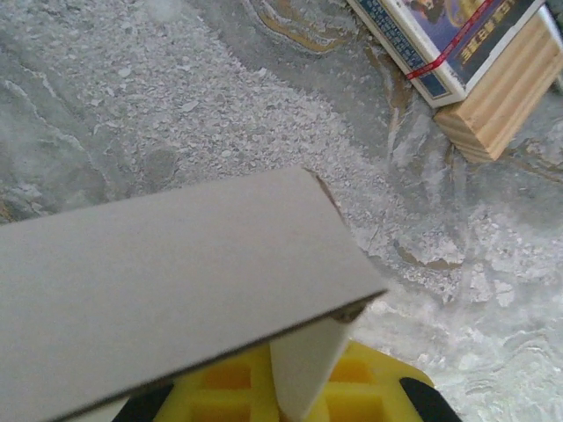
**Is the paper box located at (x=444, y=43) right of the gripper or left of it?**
Right, I think.

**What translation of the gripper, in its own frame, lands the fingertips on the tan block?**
8.1 centimetres right, 4.5 centimetres up and 7.2 centimetres forward in the gripper frame.

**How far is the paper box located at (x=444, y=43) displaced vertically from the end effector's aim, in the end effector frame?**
Moving 7.4 centimetres up aligns it.

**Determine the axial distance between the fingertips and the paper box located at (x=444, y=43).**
7.2 centimetres along the approach axis.

